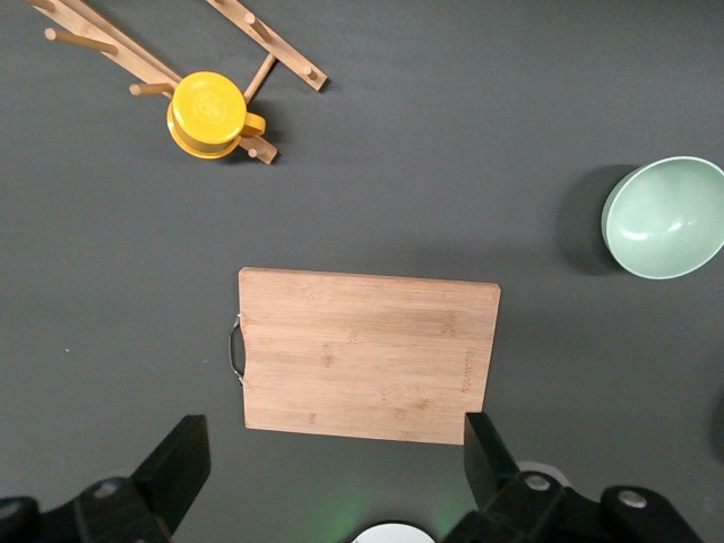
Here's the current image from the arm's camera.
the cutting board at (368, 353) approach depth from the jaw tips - 16 in.
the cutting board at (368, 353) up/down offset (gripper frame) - Down: 3 in.
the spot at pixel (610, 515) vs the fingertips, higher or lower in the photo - Lower.
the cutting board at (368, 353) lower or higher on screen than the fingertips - Higher.
